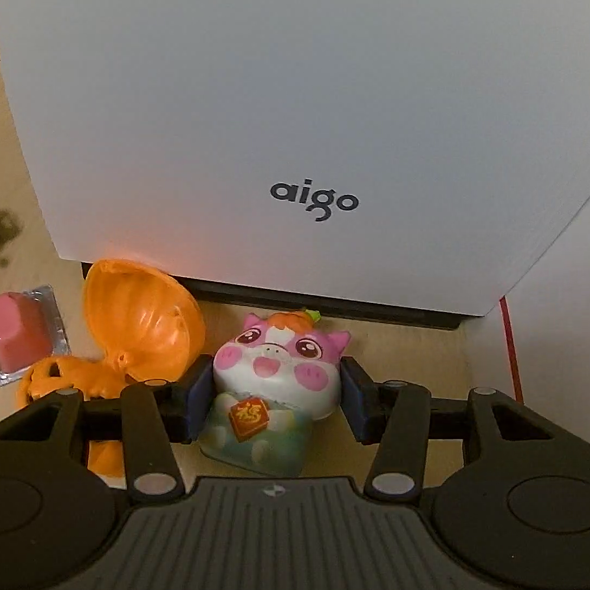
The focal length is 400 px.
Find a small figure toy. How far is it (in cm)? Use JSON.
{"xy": [276, 372], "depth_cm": 11.6}
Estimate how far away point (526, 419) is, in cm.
6.8
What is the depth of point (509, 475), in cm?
5.1
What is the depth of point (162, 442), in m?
0.07
